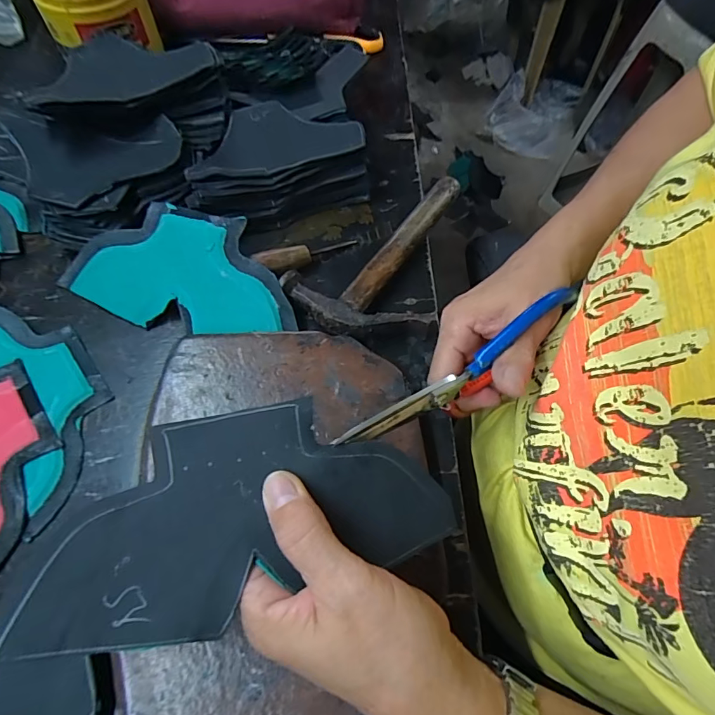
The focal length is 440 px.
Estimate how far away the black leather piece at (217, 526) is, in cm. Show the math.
Opposite edges: (0, 658), (434, 479)
Physical span ≈ 20.8 cm
Span in pixels = sqrt((434 - 0)^2 + (658 - 479)^2) = 469 px
Depth = focal length * physical span / span in pixels = 440 * 20.8 / 469 = 19.5 cm
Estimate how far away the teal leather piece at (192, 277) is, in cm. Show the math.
Opposite edges: (60, 279), (293, 311)
Physical span ≈ 17.7 cm
Span in pixels = sqrt((293 - 60)^2 + (311 - 279)^2) = 235 px
Depth = focal length * physical span / span in pixels = 440 * 17.7 / 235 = 33.1 cm
